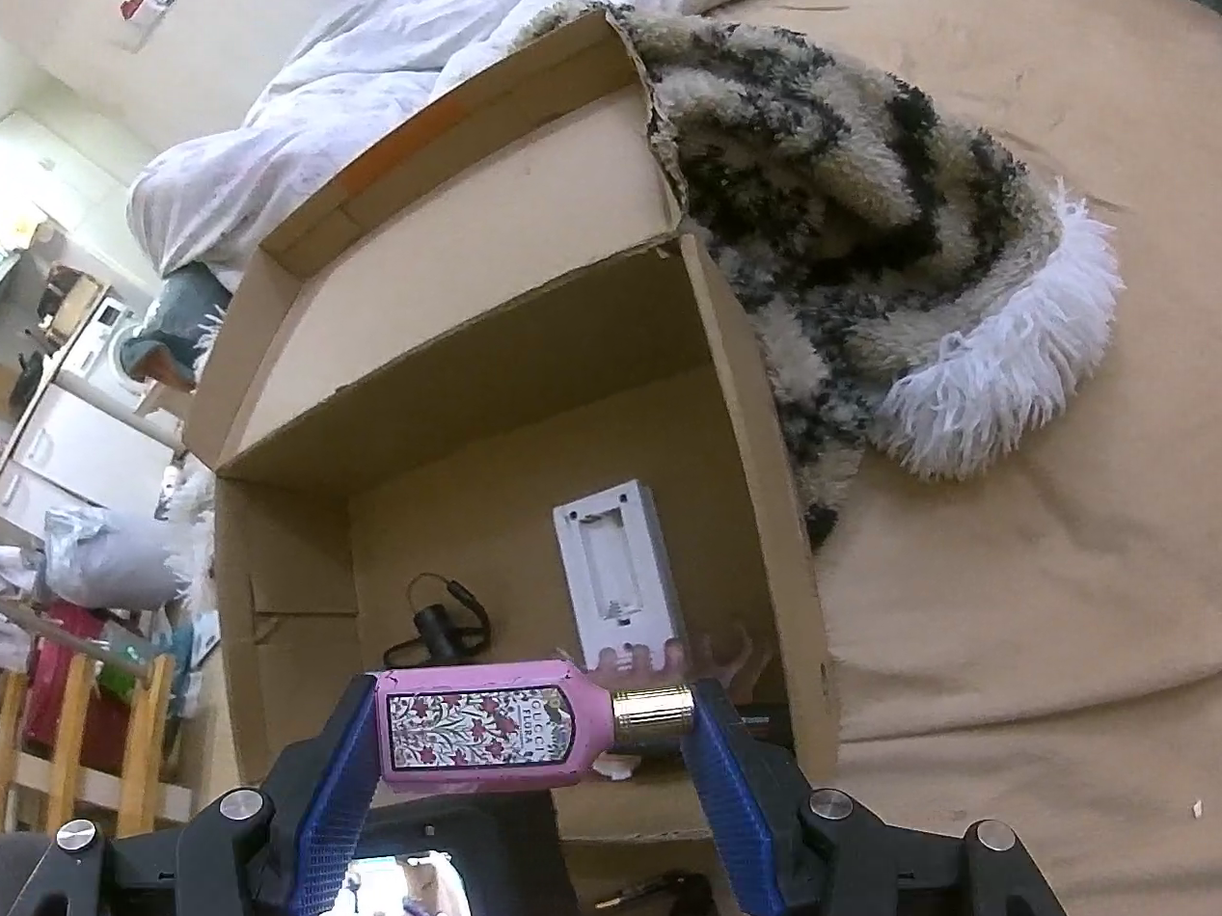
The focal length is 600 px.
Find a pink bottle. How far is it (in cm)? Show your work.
Position in the image: (486, 725)
Edges: (531, 661), (539, 787)
Size in pixels = sqrt((539 - 531)**2 + (787 - 661)**2) = 126 px
Actual size ~ 2.4 cm
Distance from the camera = focal length * actual size / size in pixels = 600 * 2.4 / 126 = 11.4 cm
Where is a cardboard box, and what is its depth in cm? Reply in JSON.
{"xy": [486, 330], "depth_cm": 21.0}
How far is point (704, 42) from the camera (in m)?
0.21
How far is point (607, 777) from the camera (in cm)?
22.7
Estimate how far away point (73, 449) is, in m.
2.04
